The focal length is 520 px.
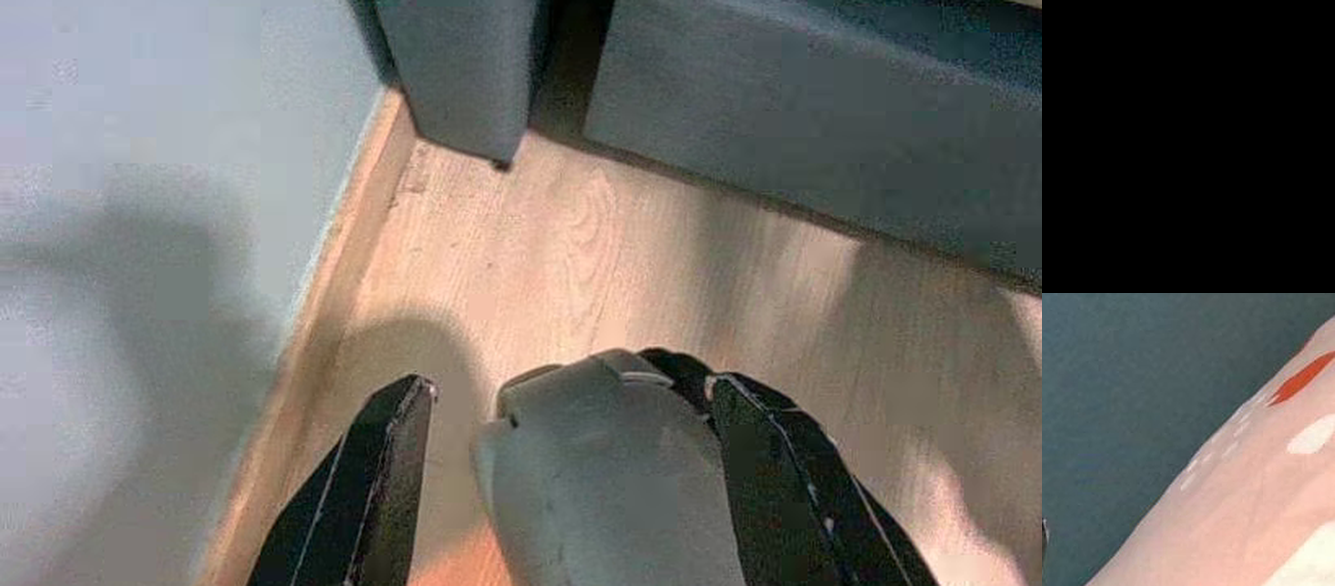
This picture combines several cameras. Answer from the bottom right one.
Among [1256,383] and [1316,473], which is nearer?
[1316,473]

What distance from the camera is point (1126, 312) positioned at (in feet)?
1.388

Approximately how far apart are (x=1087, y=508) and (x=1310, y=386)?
0.690 feet

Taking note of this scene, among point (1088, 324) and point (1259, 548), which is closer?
point (1259, 548)

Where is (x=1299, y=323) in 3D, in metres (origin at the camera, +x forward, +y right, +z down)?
(0.495, 0.103, -0.107)

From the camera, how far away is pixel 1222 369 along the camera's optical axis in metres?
0.461

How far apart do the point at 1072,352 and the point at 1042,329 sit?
0.028 metres

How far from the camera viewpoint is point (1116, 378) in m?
0.421

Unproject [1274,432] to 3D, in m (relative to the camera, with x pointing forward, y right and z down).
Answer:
(0.269, 0.043, -0.003)

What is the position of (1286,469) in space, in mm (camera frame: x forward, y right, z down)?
(231, 43, 13)

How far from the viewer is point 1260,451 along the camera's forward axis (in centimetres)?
26.2

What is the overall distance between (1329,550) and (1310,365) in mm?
178

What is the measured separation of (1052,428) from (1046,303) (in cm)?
9.4

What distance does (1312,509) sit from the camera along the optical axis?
0.654 feet

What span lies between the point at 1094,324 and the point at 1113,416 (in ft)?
0.243

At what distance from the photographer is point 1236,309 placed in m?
0.465

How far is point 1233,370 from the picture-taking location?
0.466m

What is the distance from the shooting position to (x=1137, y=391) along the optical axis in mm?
428

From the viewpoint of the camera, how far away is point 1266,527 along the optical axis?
8.25 inches

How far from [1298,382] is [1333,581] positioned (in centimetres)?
16.7
